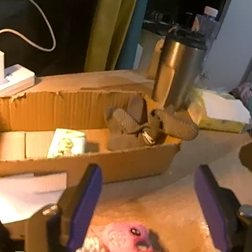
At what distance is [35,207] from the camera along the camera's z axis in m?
0.216

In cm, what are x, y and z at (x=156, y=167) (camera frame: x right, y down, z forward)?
(4.0, 5.7, 28.3)

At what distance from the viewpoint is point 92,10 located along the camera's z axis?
0.854 metres

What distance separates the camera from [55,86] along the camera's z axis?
1.449 ft

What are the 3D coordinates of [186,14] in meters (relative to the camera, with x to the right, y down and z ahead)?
(0.495, -0.938, 1.555)

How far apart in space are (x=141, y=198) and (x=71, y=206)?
198 millimetres

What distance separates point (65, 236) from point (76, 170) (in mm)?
157

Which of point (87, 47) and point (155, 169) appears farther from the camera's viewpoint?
point (87, 47)

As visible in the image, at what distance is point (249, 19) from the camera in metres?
1.564

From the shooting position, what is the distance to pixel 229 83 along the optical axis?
1.968 metres

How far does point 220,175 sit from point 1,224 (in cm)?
33.2

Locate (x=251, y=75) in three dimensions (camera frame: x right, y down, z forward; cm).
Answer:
(120.8, -48.5, 176.9)

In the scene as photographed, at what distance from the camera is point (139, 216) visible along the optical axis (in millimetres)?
246

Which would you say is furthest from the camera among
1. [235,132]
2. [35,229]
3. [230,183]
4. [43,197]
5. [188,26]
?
[188,26]

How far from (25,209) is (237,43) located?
83.37 inches

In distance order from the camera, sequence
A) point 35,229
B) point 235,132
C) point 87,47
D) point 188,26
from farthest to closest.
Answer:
point 188,26 > point 87,47 > point 235,132 > point 35,229

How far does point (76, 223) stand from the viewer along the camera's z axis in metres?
0.079

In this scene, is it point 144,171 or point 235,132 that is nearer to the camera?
point 144,171

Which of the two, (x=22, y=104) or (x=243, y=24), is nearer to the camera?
(x=22, y=104)

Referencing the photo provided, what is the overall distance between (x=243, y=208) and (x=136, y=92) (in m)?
0.288

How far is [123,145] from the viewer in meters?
0.313

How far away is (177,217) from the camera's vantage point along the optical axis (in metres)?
0.252

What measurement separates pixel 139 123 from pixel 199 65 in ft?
0.593
